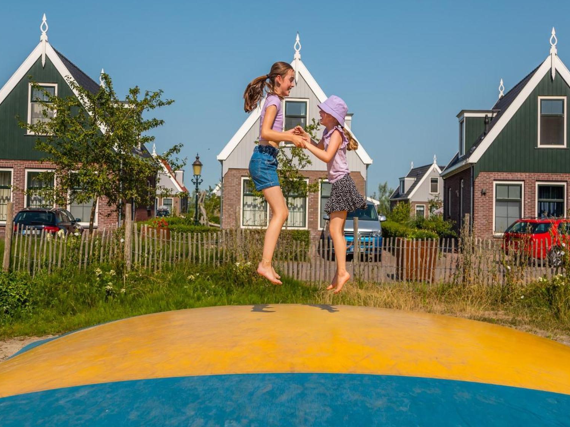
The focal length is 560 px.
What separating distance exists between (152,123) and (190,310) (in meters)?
15.1

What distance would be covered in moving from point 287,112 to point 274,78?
21.5 meters

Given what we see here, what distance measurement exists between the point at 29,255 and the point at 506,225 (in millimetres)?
19418

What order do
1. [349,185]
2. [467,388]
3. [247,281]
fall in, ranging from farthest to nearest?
[247,281] > [349,185] > [467,388]

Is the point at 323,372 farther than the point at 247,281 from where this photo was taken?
No

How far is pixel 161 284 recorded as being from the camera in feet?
37.7

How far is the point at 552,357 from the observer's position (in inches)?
92.4

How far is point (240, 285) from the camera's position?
11.8m

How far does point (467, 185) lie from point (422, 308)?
17.3m

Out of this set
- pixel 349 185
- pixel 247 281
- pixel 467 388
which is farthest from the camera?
pixel 247 281

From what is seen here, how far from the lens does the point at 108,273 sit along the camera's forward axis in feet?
37.8

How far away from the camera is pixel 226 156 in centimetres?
2488

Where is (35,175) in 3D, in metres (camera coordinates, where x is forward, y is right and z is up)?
(24.96, -11.03, 1.72)

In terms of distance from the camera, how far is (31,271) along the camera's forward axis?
12.4m

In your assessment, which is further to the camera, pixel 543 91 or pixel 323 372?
pixel 543 91

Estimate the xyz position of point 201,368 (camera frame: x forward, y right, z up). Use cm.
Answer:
(198, -29, -54)

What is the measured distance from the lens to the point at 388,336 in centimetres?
240

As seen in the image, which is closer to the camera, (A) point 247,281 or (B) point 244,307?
(B) point 244,307

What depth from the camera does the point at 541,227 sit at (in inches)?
748

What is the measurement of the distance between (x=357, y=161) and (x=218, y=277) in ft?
46.5

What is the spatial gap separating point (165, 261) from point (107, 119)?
22.0ft

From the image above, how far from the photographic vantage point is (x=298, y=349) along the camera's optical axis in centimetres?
214

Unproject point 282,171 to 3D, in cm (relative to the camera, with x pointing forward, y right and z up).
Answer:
(1943, -7, 148)
